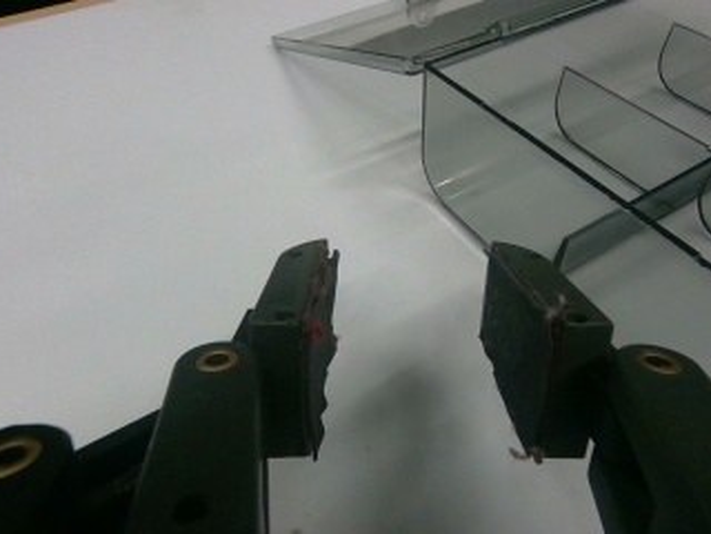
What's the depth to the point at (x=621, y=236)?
~10.0 cm
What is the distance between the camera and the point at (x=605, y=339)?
~6.8 cm
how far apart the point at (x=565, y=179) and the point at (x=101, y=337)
~13.0 cm
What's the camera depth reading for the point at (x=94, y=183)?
~18.2 cm
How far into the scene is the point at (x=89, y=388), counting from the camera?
~12.9 cm
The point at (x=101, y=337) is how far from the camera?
~13.9 cm
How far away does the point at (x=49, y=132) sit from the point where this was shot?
~20.5 cm
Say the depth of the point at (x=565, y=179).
~10.6 cm
